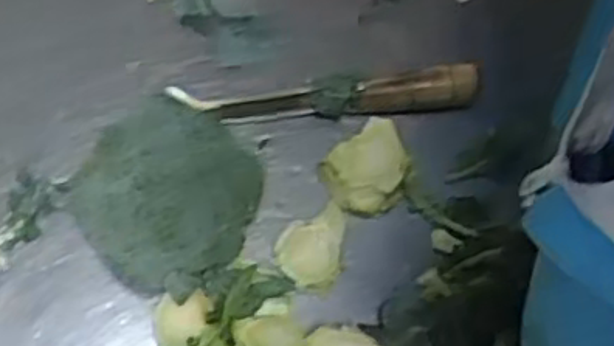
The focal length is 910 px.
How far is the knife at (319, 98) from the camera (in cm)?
61.0
